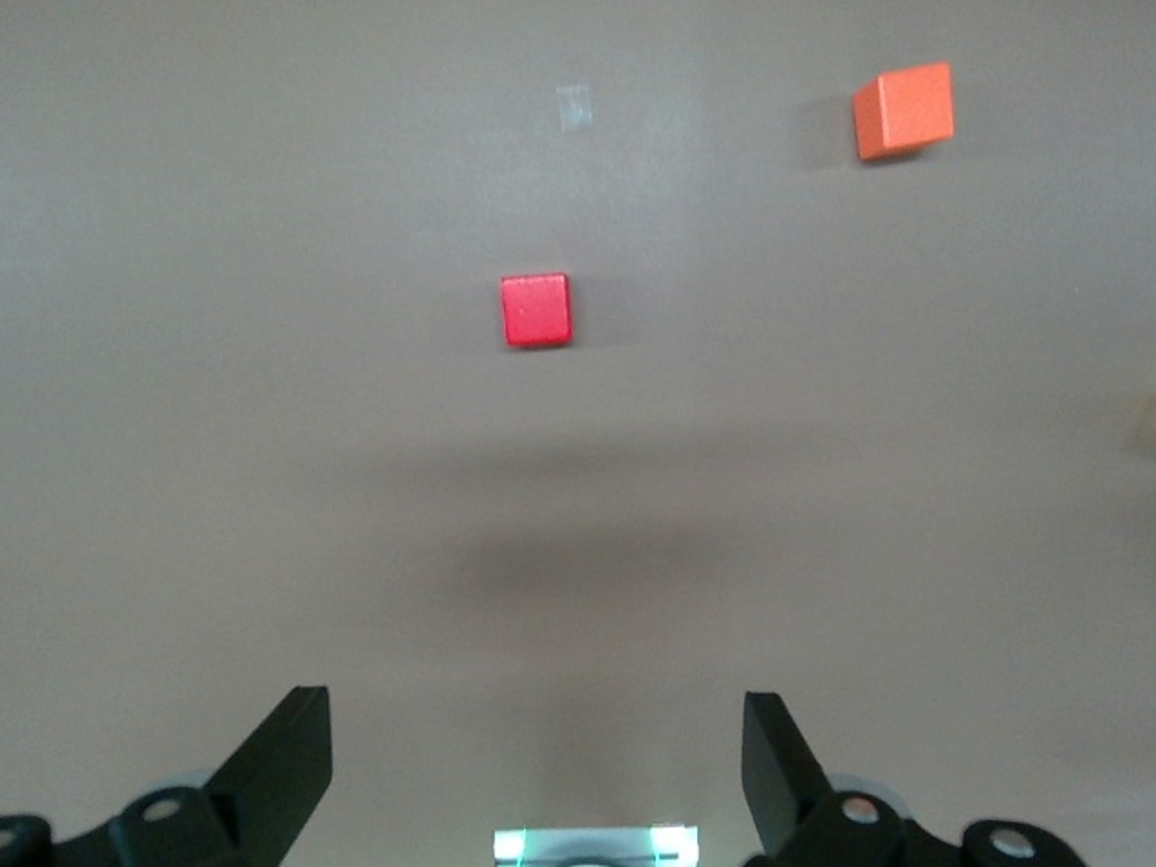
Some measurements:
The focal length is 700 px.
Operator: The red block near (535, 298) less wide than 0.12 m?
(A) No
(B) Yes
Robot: B
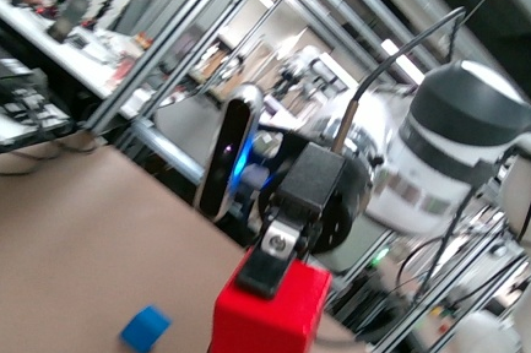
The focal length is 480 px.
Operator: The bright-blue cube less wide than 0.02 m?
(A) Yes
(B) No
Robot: B
